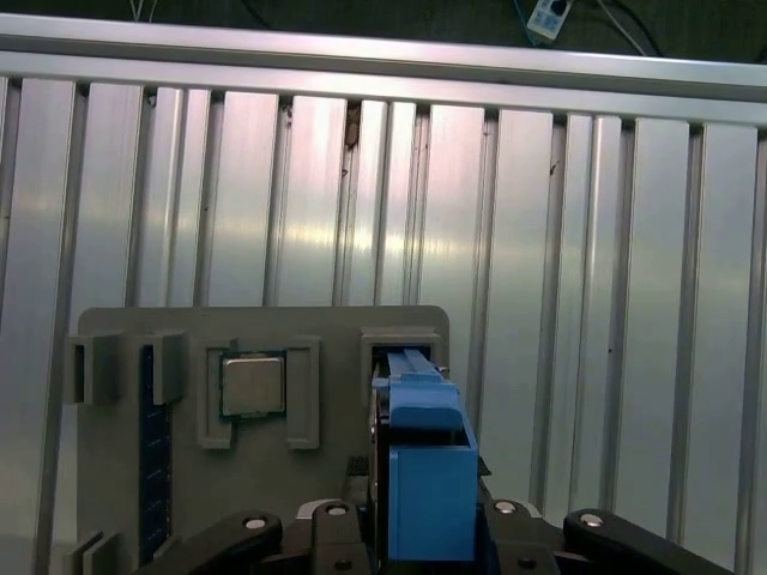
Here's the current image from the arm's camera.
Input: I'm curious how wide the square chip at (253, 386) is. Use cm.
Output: 3.3
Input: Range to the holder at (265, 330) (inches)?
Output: 10.2
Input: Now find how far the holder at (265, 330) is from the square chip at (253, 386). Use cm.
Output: 3.1
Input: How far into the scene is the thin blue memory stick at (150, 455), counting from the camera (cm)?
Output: 24.4
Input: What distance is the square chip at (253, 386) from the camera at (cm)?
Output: 25.0
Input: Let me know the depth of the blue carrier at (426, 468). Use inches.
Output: 4.4
